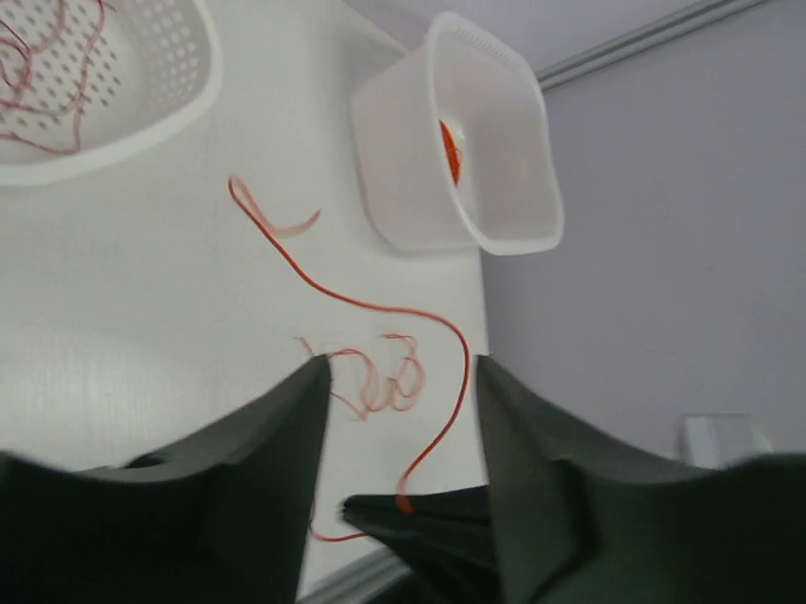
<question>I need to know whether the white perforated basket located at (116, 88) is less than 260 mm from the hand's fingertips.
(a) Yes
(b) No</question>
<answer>b</answer>
